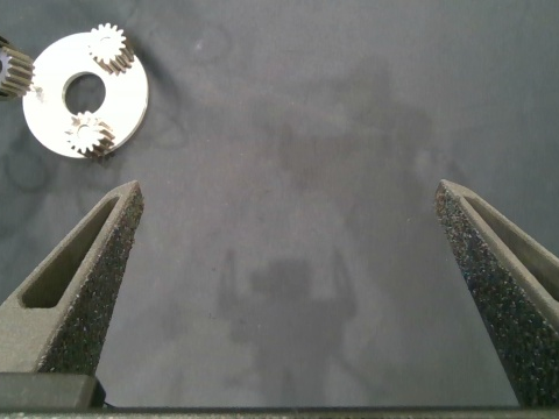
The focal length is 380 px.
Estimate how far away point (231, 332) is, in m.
0.373
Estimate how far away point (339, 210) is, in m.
0.376
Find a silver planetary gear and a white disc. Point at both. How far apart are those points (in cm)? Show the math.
Silver planetary gear: at (91, 135), depth ≈ 38.3 cm
White disc: at (63, 63), depth ≈ 40.3 cm
Gap across the image ≈ 9.1 cm
Depth gap = 40.3 - 38.3 = 2.0 cm
Straight-line distance = √(gap across the image² + depth gap²) = √(9.1² + 2.0²) = 9.3 cm
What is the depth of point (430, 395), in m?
0.352
